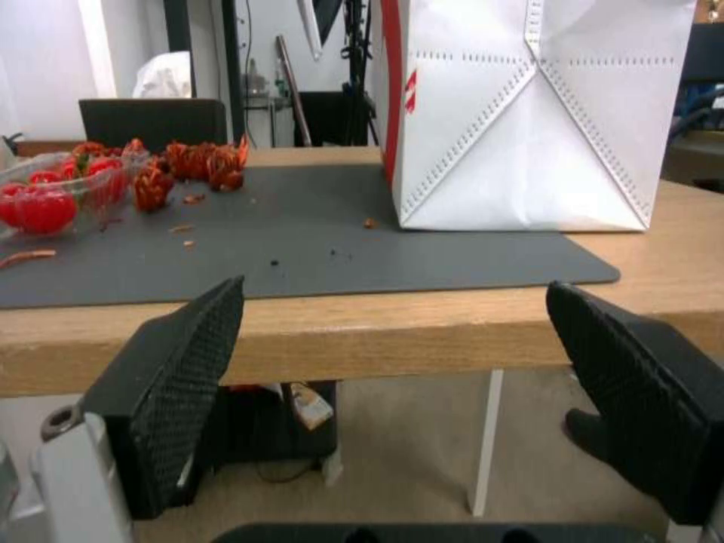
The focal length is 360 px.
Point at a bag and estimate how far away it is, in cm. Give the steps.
Position in the image: (528, 112)
Opposite edges: (400, 115), (672, 115)
Size in pixels = 672 − 400 = 272 px
Actual size ≈ 20.1 cm
Distance from the camera = focal length × actual size / size in pixels = 360 × 20.1 / 272 = 26.6 cm
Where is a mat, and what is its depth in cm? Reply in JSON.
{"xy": [302, 241], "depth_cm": 27.2}
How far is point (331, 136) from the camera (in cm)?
273.6
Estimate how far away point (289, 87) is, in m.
2.489
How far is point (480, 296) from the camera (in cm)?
19.5
